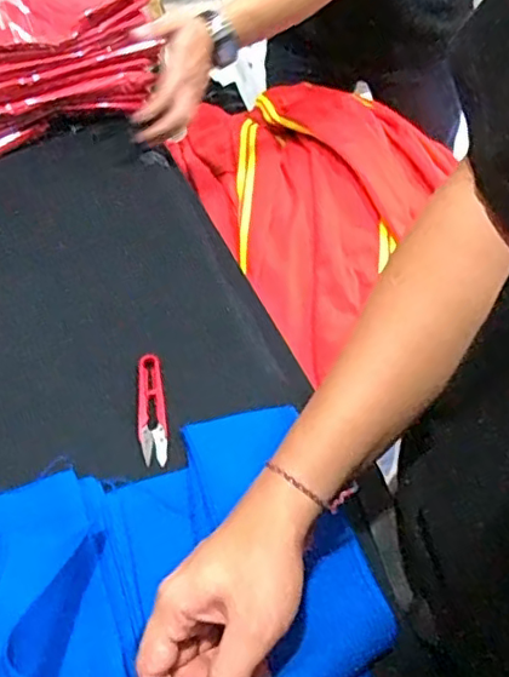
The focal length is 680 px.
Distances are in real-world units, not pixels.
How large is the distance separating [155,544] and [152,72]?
60.4cm

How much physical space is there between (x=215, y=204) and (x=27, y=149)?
0.323 metres

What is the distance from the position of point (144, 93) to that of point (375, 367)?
57.4cm

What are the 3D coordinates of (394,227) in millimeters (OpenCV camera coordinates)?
(202, -166, 1021)

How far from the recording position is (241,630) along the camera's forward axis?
1.260ft

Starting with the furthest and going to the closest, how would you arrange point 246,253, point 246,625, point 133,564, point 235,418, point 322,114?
point 322,114, point 246,253, point 235,418, point 133,564, point 246,625

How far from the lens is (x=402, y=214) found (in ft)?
3.392

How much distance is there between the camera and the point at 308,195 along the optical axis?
1.034 m

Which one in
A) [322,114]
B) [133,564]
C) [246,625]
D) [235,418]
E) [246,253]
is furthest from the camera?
[322,114]

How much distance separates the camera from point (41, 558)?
0.471m

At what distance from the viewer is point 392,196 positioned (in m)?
1.051

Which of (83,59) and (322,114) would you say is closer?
(83,59)

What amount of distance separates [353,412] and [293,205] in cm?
64.5

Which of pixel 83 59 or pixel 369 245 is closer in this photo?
pixel 83 59

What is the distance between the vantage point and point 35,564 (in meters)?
0.467

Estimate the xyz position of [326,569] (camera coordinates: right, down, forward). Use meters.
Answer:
(0.048, 0.160, 0.491)

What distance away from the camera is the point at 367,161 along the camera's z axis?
3.540 ft

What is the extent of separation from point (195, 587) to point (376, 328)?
189 mm

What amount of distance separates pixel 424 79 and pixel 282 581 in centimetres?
105.3

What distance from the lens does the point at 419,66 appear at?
1.202m

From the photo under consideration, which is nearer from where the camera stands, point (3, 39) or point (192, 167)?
point (3, 39)

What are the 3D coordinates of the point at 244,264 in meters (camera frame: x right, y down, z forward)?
(-0.017, -0.107, 0.970)

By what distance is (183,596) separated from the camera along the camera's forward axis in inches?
15.70
